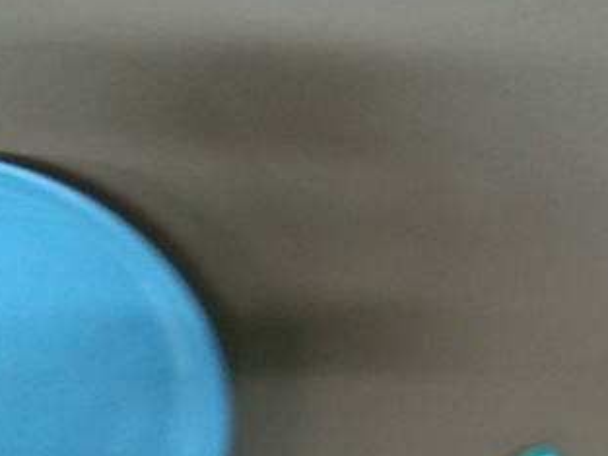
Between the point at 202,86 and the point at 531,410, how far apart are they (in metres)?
0.184

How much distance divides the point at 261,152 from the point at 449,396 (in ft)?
0.415

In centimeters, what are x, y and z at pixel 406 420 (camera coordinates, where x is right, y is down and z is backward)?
(4.2, 7.9, -30.9)

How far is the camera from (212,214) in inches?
10.91

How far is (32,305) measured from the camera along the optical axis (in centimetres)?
28.5

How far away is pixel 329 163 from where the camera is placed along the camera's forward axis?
0.272 m

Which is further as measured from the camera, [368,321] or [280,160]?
[368,321]

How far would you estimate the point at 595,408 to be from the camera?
1.014 feet

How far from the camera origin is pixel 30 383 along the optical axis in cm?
29.6

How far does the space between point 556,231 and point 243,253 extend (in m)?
0.116

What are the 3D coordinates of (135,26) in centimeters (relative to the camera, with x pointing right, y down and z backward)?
(-5.7, -6.8, -25.4)

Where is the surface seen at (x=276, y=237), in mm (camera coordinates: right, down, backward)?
(-10, 4, -281)

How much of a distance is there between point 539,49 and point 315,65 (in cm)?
7.6

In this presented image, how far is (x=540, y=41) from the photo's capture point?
10.23 inches

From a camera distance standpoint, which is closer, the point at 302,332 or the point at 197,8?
the point at 197,8

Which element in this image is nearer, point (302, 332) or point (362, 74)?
point (362, 74)

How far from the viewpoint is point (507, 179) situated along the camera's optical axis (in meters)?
0.276

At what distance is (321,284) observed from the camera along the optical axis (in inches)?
11.32

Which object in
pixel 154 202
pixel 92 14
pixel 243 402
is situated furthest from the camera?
pixel 243 402

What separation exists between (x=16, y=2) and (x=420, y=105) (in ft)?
0.464

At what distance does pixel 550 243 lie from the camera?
0.285 metres

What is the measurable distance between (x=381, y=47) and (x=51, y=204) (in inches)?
5.07

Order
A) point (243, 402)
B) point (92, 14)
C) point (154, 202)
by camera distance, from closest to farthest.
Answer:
point (92, 14) → point (154, 202) → point (243, 402)
